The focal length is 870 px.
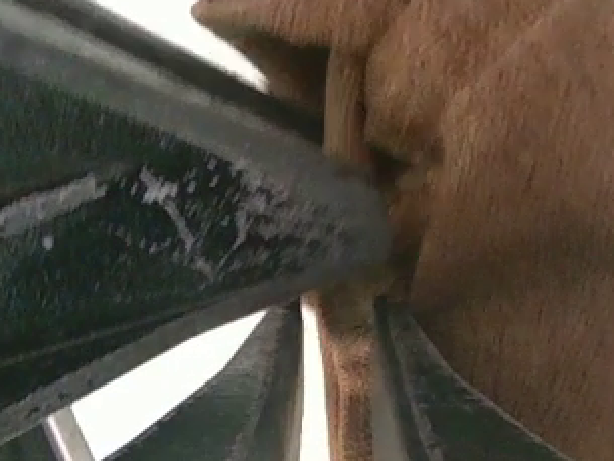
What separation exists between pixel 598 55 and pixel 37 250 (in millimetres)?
73

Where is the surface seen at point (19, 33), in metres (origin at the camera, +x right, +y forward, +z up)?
(-0.028, 0.087, 0.020)

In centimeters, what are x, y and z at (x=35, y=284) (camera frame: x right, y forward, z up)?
(-3.1, 10.0, -0.6)

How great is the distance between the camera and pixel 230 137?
0.10 metres

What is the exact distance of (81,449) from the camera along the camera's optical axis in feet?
1.06

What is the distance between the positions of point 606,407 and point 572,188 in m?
0.03

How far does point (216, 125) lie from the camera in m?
0.10

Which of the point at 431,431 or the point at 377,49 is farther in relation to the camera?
the point at 377,49

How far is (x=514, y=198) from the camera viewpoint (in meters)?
0.11

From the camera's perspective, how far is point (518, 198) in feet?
0.37

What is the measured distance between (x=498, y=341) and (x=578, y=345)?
0.036ft

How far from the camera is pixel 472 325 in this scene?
122mm

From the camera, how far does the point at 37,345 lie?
10.3 cm

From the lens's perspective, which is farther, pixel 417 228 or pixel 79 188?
pixel 417 228

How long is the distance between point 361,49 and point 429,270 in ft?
0.11

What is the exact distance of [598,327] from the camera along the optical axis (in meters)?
0.11
